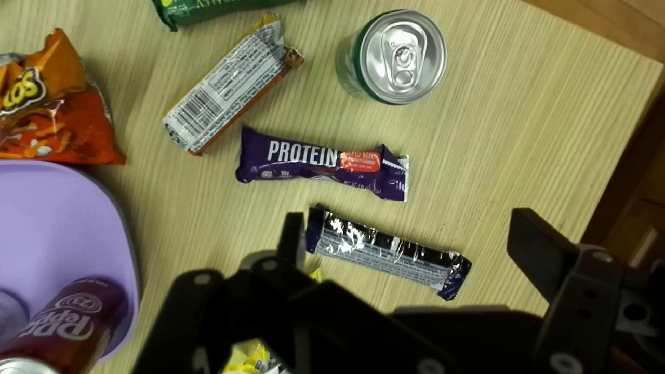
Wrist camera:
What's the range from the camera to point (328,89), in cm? ~32.4 centimetres
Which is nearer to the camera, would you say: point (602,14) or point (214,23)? point (214,23)
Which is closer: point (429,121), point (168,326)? point (168,326)
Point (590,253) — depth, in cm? ~11.7 centimetres
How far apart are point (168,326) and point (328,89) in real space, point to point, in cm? ~26.4 centimetres
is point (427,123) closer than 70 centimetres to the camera yes
